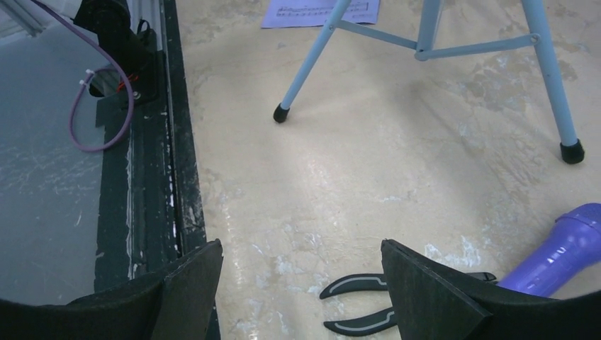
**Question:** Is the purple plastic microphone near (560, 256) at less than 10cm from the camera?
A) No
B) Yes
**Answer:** A

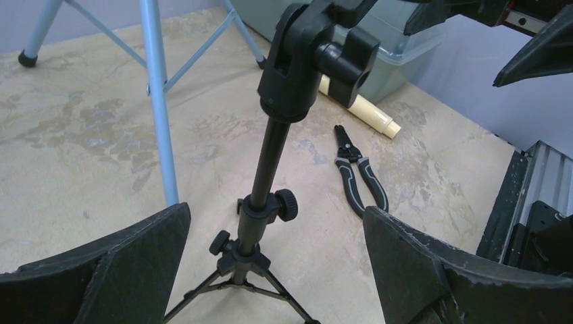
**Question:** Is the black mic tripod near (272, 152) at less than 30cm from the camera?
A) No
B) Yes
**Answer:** B

